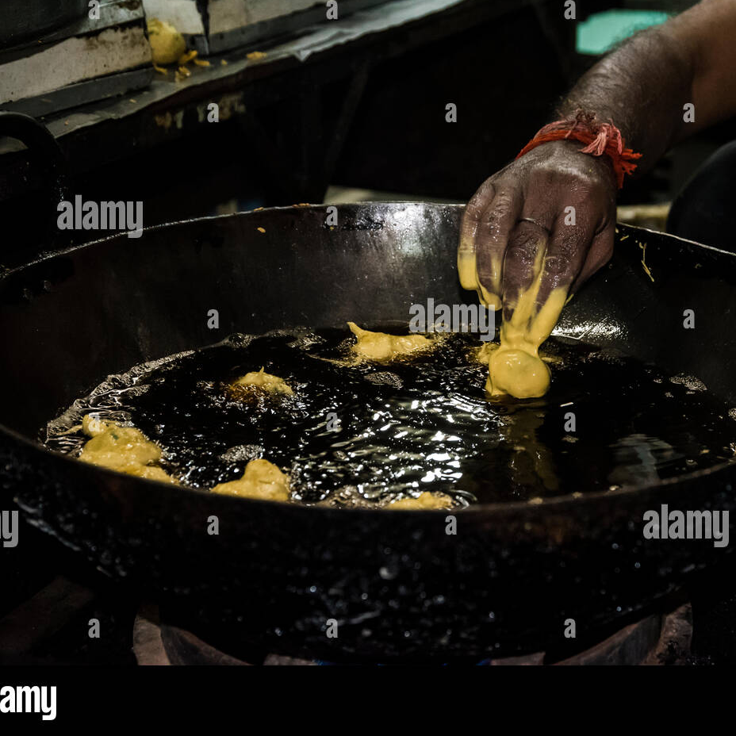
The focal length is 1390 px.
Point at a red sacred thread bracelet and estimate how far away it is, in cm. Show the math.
Position in the image: (592, 140)
Endpoints: (544, 127), (640, 158)
Apparent span = √((640 − 544)² + (158 − 127)²) = 101 px
Physical span ≈ 7.6 cm
Depth = focal length × physical span / apparent span = 1390 × 7.6 / 101 = 104.6 cm
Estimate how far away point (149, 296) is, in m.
1.06
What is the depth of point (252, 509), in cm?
70.5
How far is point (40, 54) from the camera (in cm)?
111.8
